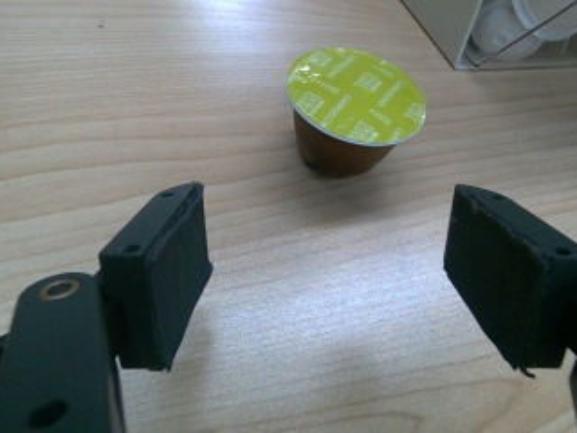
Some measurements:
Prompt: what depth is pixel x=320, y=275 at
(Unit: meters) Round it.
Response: Pixel x=320, y=275 sits about 0.14 meters away.

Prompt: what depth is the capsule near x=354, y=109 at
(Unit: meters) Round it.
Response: The capsule near x=354, y=109 sits about 0.14 meters away.

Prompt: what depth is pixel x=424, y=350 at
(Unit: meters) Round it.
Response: Pixel x=424, y=350 sits about 0.13 meters away.

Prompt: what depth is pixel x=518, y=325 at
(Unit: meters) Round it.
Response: Pixel x=518, y=325 sits about 0.08 meters away.

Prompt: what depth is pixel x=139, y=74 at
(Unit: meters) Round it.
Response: Pixel x=139, y=74 sits about 0.19 meters away.

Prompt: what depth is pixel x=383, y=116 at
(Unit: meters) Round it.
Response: Pixel x=383, y=116 sits about 0.14 meters away.

